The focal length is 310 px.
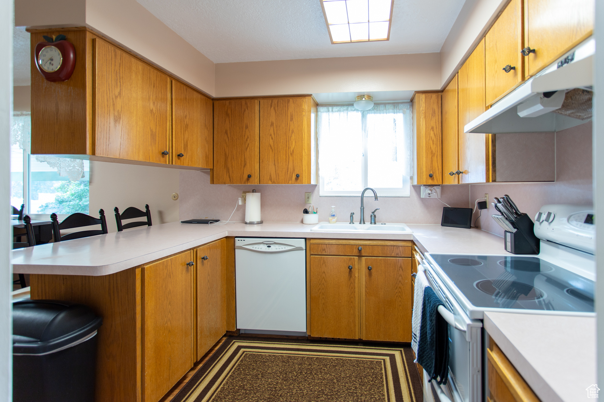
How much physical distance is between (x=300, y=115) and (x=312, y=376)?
1.98 metres

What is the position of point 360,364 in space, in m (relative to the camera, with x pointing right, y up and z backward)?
(0.39, -1.10, -2.09)

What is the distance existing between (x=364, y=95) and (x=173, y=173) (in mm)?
1970

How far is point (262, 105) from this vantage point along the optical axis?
2.74m

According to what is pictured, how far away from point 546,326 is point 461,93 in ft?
5.42

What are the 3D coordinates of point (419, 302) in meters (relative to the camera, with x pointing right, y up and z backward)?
(0.55, -0.47, -1.45)

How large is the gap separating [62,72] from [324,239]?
187 cm

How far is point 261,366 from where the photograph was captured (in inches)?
81.1

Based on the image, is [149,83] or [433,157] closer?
[149,83]

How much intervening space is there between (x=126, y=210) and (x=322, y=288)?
69.6 inches

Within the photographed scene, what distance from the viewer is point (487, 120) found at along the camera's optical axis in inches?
49.6

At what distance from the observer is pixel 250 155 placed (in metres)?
2.76

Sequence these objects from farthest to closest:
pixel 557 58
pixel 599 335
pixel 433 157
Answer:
1. pixel 433 157
2. pixel 557 58
3. pixel 599 335

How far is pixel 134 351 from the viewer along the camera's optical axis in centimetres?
148

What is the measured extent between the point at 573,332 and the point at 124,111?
2.18 meters

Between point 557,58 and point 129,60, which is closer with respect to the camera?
point 557,58

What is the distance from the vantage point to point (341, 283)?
2.35m

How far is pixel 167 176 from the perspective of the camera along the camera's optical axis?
10.0 feet

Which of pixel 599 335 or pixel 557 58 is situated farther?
pixel 557 58

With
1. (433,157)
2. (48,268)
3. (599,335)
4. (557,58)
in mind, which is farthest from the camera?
(433,157)

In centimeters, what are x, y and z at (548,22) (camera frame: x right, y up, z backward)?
(85, 62, -107)

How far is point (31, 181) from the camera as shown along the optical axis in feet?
11.8

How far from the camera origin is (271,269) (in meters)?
2.43
